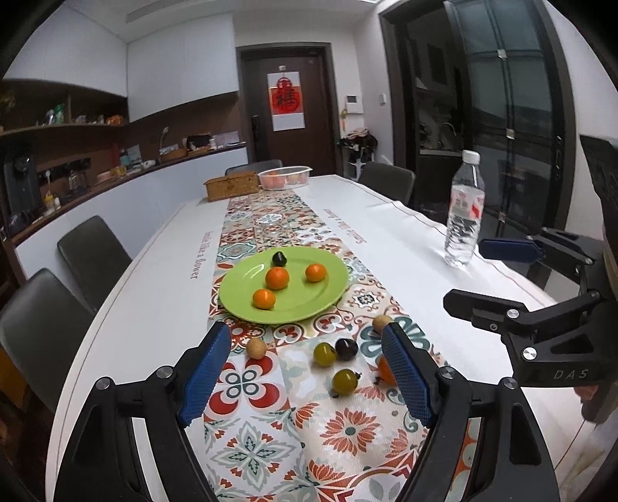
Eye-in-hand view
If I'm looking through this camera, how far away is point (409, 226), in m?
Answer: The camera is 0.582 metres from point (409, 226).
If I'm looking through this camera, how far away is point (291, 177), in m?
Answer: The camera is 1.041 metres from point (291, 177).
If I'm looking through this camera, how far away is point (352, 411), in m?
Answer: The camera is 0.205 metres from point (352, 411).
If I'm looking through this camera, how far away is point (438, 182), in m?
Answer: The camera is 2.037 metres from point (438, 182).
If I'm looking through this camera, how far away is point (388, 302), in m?
Answer: The camera is 0.346 metres from point (388, 302).
